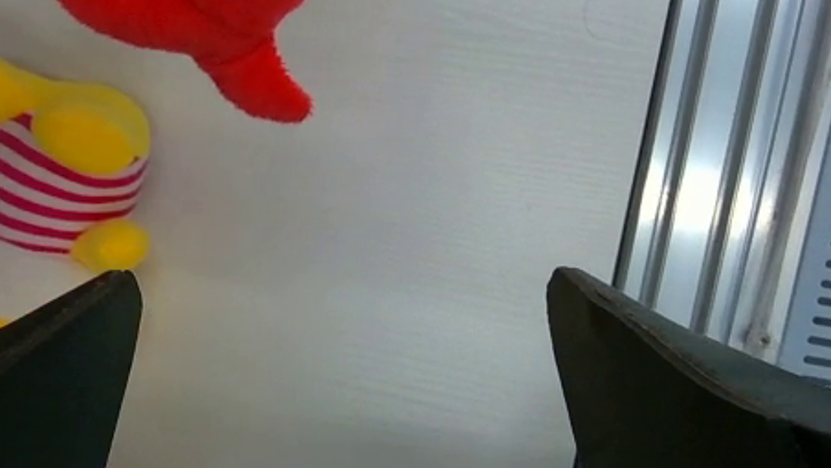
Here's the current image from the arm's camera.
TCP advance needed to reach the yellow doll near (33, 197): 13.7 centimetres
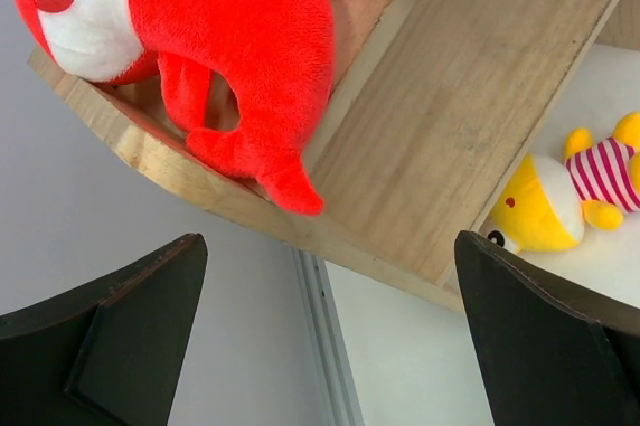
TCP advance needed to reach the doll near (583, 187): 21.4 centimetres
